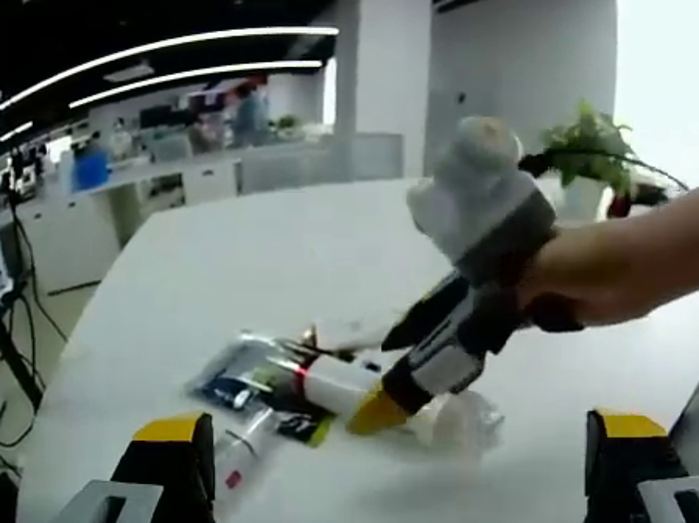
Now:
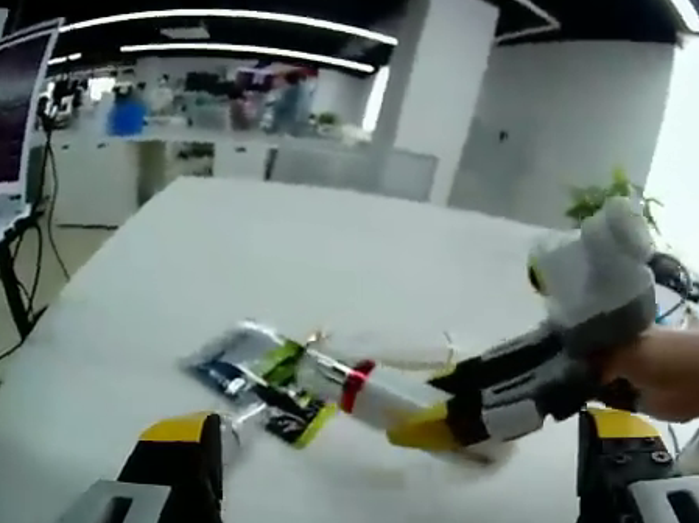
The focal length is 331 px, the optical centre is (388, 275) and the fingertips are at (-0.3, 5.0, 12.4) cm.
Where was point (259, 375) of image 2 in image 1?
[262, 383]
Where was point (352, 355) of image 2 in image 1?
[345, 344]
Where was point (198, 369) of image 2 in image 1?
[203, 391]
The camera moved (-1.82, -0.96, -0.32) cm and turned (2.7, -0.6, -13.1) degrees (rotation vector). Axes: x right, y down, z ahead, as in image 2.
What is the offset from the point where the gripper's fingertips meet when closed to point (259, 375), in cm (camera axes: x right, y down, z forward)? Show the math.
Match in image 1: (262, 383)
Lens distortion: too large to triangulate
Depth by eye ≈ 30.3 cm
Right of the camera ≈ -13.0 cm
Down from the camera ≈ 10.1 cm
From the fingertips = (right, down, depth) − fingertips = (-13.0, 10.1, 30.3) − (-0.3, 5.0, 12.4) = (-12.7, 5.1, 17.9) cm
Between the fingers? no
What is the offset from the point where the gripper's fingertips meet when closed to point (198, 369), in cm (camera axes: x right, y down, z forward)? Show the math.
Match in image 1: (203, 391)
Lens distortion: too large to triangulate
Depth by eye ≈ 28.5 cm
Right of the camera ≈ -19.3 cm
Down from the camera ≈ 9.5 cm
From the fingertips = (right, down, depth) − fingertips = (-19.3, 9.5, 28.5) − (-0.3, 5.0, 12.4) = (-19.0, 4.5, 16.1) cm
Between the fingers? no
